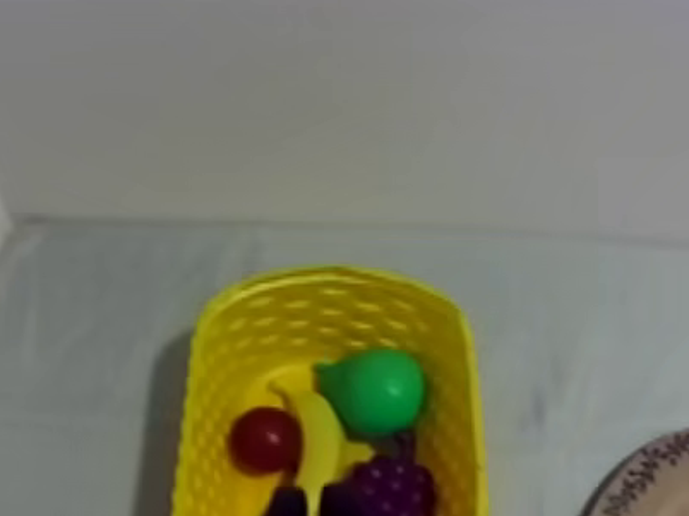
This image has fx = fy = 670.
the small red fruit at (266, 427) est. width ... 5.1 centimetres
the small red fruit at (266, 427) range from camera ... 46.9 centimetres
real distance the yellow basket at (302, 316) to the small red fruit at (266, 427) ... 8.9 centimetres
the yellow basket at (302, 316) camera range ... 49.9 centimetres
